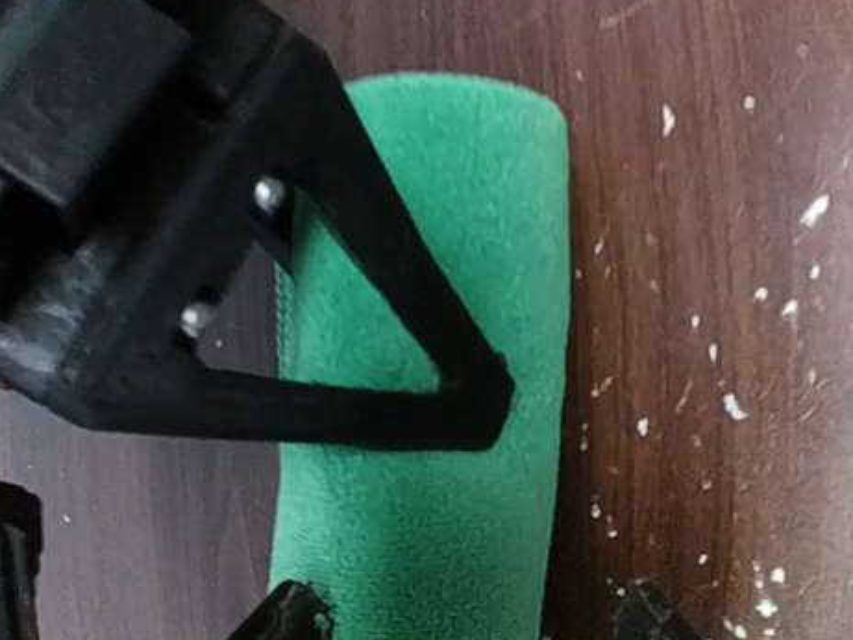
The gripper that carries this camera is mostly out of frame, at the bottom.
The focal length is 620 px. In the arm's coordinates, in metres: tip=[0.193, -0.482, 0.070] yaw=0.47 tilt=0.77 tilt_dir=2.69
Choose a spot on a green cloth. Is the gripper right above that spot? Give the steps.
Green cloth: at (424, 548)
Spot straight below the gripper: (530, 578)
Offset right in the picture ≈ -0.014 m
Offset up in the picture ≈ 0.008 m
Picture right, in the arm's axes = (cos(yaw), sin(yaw)) = (cos(0.47), sin(0.47)) = (0.892, 0.453)
Picture up, in the arm's axes = (-sin(yaw), cos(yaw)) = (-0.453, 0.892)
Move = offset right × picture right + offset up × picture up = -0.014 × (0.892, 0.453) + 0.008 × (-0.453, 0.892) = (-0.016, 0.001) m
Goal = tip + move = (0.193, -0.482) + (-0.016, 0.001) = (0.177, -0.481) m
Length of the move = √((-0.016)² + 0.001²) = 0.016 m
Lined up (within 0.02 m)? 0.016 < 0.02, so yes
